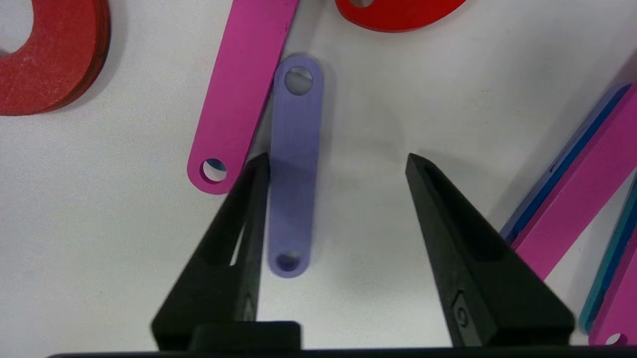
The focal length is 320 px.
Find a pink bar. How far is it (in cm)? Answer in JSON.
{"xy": [260, 19], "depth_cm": 10.7}
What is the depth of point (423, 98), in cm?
12.3
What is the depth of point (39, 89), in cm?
11.1
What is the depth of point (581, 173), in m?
0.121
